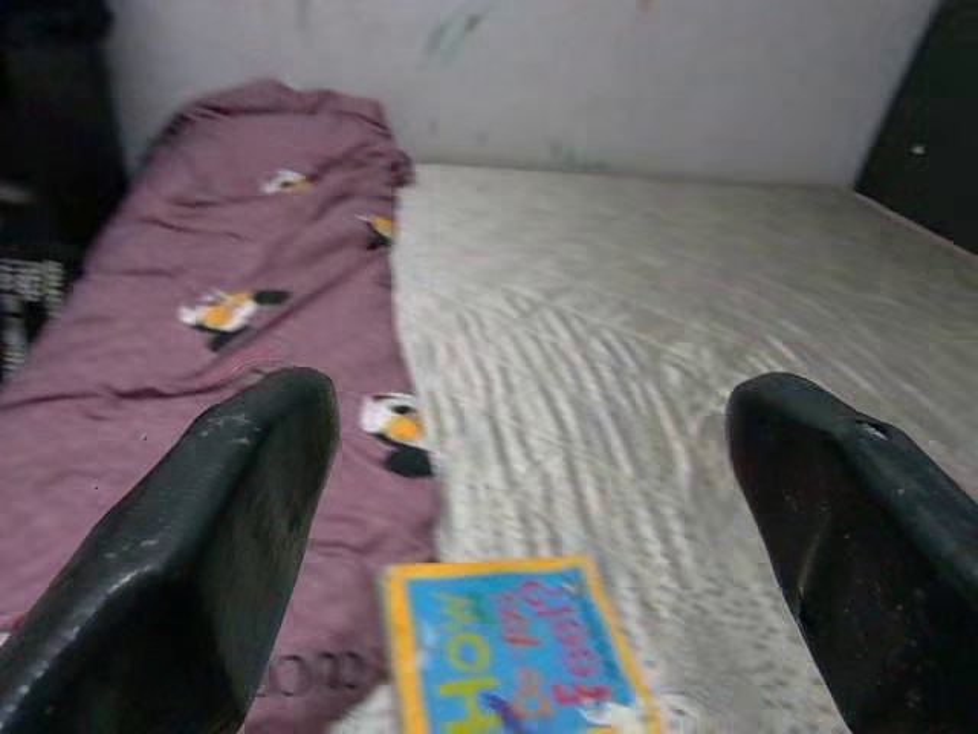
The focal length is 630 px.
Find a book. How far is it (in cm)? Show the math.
Pixel: (505, 646)
Edge pixels: (389, 655), (623, 644)
Size in the image = √((623 - 389)² + (655 - 644)²) = 234 px
Physical size ≈ 18.0 cm
Depth = focal length · physical size / size in the image = 630 · 18.0 / 234 = 48.5 cm
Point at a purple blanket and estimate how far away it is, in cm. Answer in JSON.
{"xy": [239, 266], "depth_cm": 85.1}
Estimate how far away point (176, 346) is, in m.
0.71
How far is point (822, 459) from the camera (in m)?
0.08
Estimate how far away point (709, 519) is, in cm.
60.8
